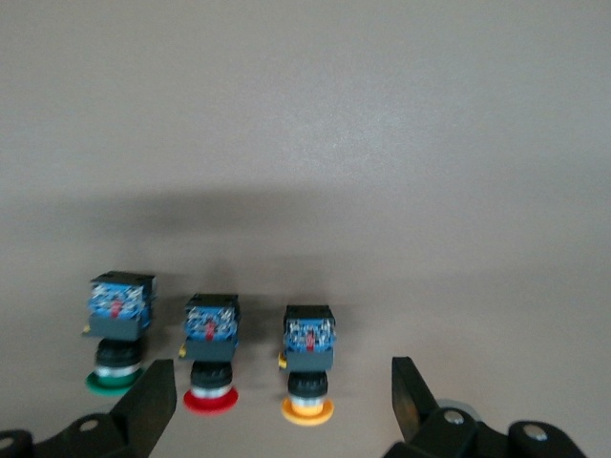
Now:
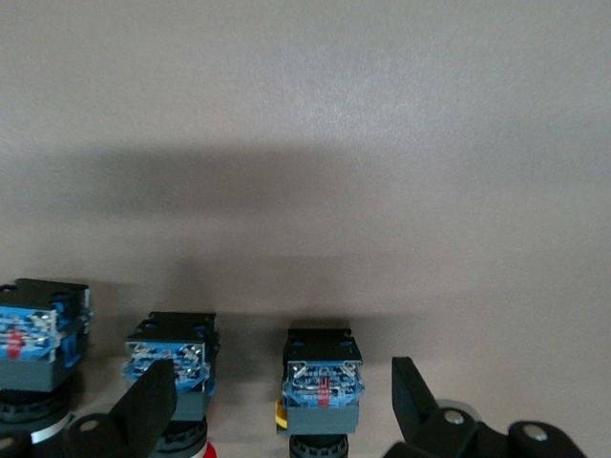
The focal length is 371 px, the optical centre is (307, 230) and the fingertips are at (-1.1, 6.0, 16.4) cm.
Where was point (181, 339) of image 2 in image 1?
[219, 305]
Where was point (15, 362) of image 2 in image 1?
[115, 320]
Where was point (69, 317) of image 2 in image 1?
[146, 293]
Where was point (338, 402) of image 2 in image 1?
[319, 348]
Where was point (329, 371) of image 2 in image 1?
[313, 327]
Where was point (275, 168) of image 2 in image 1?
[282, 200]
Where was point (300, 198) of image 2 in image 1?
[298, 219]
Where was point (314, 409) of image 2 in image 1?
[304, 353]
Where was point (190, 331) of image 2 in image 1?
[224, 303]
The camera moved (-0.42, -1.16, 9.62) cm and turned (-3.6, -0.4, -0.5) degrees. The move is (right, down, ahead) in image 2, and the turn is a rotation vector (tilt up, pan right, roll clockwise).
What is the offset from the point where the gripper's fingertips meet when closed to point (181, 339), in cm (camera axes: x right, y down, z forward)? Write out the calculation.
Match in image 1: (219, 305)
Lens distortion: small
Corrected for the turn = (219, 305) rotated by (3.6, 0.4, 0.5) degrees = (222, 280)
Parallax in y = 280 - 339 = -59 px
Pixels from centre = 280 - 230 = 50 px
Depth = (focal length * move down - pixels from centre * move ahead) / parallax = (371 * (-1.16) - 50 * 9.62) / (-59) = (-430.36 - 481) / (-59) = -911.36 / (-59) = 15.4 cm
Right of the camera = (x - centre x) * depth / focal length = (181 - 307) * 15.4 / 371 = -5.2 cm
Down from the camera = (y - centre y) * depth / focal length = (339 - 230) * 15.4 / 371 = 4.5 cm
Offset = (right, down, depth) - fingertips = (-5.2, 4.5, 15.4) - (-1.1, 6.0, 16.4) = (-4.1, -1.5, -1.0) cm
Is that point where the fingertips would close? maybe
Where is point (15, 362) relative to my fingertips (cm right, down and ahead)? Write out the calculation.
Match in image 1: (115, 320)
Lens distortion: small
Corrected for the turn = (115, 320) rotated by (3.6, 0.4, 0.5) degrees = (120, 294)
Parallax in x = 120 - 15 = 105 px
Pixels from centre = 120 - 307 = -187 px
Depth = (focal length * move right - pixels from centre * move ahead) / parallax = (371 * (-0.42) - (-187) * 9.62) / 105 = (-155.82 - (-1798.94)) / 105 = 1643.12 / 105 = 15.6 cm
Right of the camera = (x - centre x) * depth / focal length = (15 - 307) * 15.6 / 371 = -12.3 cm
Down from the camera = (y - centre y) * depth / focal length = (362 - 230) * 15.6 / 371 = 5.6 cm
Offset = (right, down, depth) - fingertips = (-12.3, 5.6, 15.6) - (-1.1, 6.0, 16.4) = (-11.2, -0.4, -0.8) cm
Is that point where the fingertips would close? no
